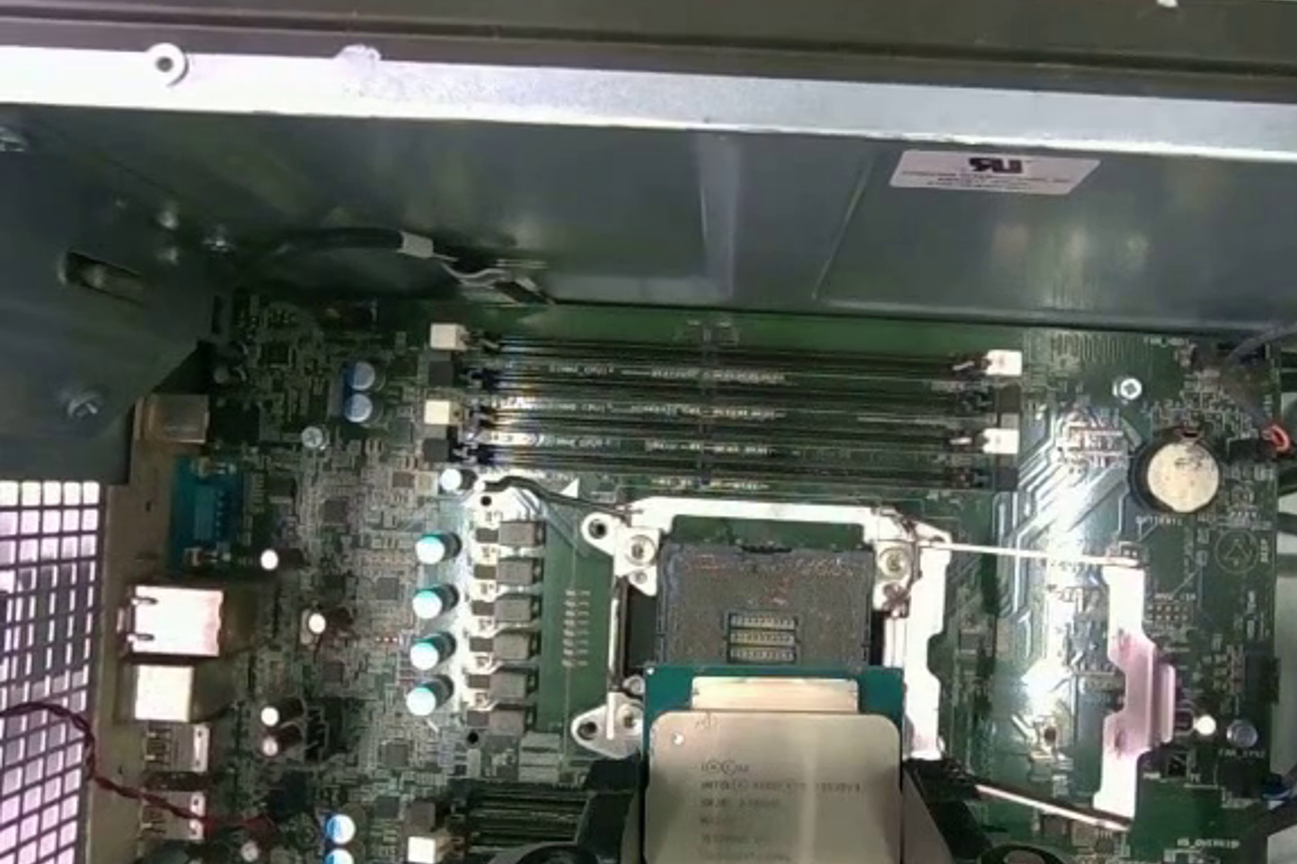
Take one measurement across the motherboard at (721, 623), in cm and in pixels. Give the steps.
Physical size ≈ 28.5 cm
Edges: (254, 613), (1271, 636)
Size in pixels = √((1271 − 254)² + (636 − 613)²) = 1017 px
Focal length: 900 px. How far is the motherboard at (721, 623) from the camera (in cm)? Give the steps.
Distance = focal length × physical size ÷ size in pixels = 900 × 28.5 ÷ 1017 = 25.2 cm
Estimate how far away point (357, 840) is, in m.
0.246
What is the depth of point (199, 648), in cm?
22.3
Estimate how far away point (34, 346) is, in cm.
16.5
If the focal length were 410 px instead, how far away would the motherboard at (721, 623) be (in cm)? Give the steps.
Distance = focal length × physical size ÷ size in pixels = 410 × 28.5 ÷ 1017 = 11.5 cm
